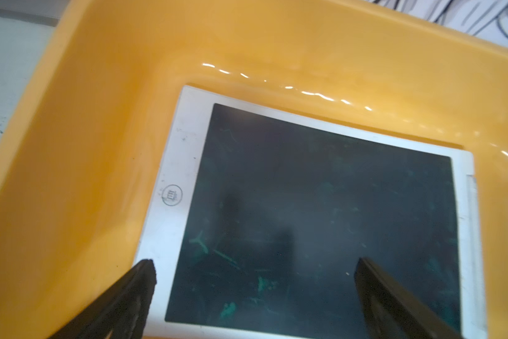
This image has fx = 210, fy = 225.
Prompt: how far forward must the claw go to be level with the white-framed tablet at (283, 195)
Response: Roughly 0.062 m ahead of the tips.

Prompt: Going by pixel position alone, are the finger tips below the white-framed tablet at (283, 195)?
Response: Yes.

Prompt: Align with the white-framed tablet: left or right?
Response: That's right.

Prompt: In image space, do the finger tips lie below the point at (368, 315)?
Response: No.

